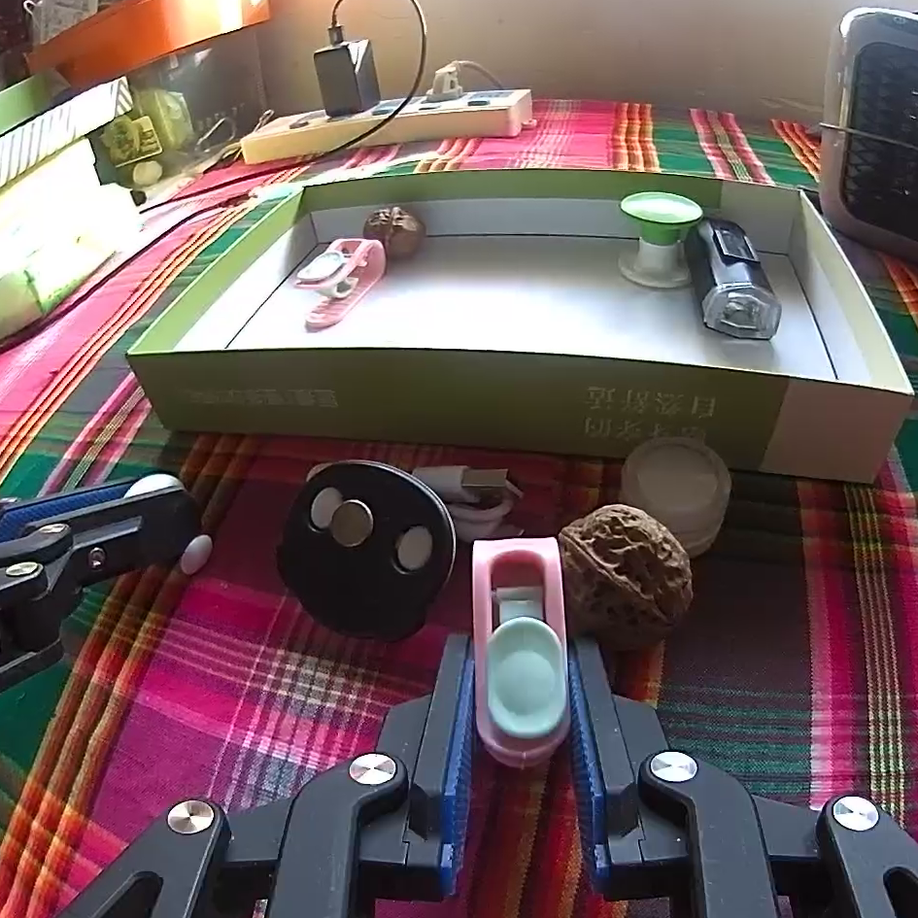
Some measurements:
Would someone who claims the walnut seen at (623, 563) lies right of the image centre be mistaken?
no
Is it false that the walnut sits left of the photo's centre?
yes
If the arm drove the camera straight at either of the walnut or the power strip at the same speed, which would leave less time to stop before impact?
the walnut
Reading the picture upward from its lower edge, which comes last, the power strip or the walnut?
the power strip
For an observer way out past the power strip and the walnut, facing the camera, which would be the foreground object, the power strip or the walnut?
the power strip
